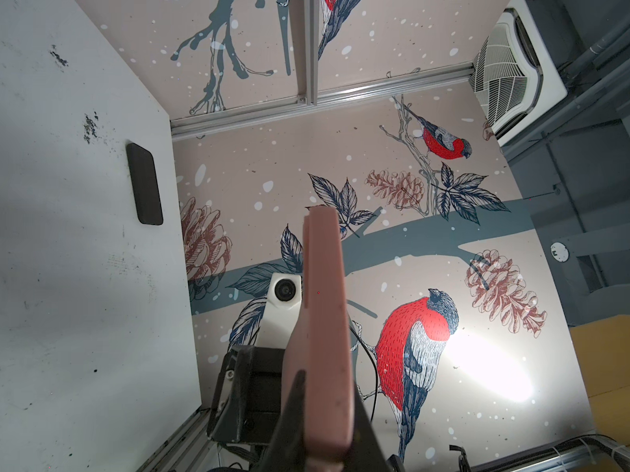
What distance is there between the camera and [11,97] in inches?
12.35

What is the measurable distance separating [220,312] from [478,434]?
0.71m

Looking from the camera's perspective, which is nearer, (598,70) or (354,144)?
(354,144)

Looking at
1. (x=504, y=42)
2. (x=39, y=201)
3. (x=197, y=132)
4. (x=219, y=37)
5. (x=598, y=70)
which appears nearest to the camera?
(x=39, y=201)

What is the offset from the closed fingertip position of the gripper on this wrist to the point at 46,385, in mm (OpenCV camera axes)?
(-287, 100, 199)

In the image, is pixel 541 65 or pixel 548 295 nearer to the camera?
pixel 548 295

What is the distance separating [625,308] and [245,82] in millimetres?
2250

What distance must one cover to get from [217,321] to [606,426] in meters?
1.14

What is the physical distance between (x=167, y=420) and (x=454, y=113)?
101.6cm

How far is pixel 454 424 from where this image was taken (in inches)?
26.12

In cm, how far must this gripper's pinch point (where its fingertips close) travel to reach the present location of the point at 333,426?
3.8

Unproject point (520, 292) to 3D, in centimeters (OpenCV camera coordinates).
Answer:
(54.9, 13.9, 69.7)

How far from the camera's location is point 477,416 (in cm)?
66.6

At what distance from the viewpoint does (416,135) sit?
2.617 feet

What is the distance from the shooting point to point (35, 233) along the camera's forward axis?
0.31m

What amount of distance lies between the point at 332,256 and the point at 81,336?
1.364 feet

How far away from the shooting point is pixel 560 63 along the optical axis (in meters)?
1.74

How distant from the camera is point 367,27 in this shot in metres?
0.64

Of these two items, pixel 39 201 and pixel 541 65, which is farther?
pixel 541 65

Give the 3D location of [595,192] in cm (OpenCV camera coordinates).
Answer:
(249.8, -36.5, 229.1)

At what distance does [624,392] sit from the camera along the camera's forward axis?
0.82 meters

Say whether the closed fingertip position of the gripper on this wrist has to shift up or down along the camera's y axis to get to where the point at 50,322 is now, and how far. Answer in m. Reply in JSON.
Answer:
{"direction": "down", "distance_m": 0.043}

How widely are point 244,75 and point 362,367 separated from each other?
0.77m

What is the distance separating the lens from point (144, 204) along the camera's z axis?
1.727 feet

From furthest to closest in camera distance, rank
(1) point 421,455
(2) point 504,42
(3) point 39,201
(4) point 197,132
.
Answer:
(2) point 504,42
(4) point 197,132
(1) point 421,455
(3) point 39,201

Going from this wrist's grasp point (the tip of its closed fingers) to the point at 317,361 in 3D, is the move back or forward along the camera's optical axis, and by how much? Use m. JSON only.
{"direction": "back", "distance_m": 0.032}

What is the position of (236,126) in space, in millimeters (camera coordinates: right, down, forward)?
(-239, -314, 816)
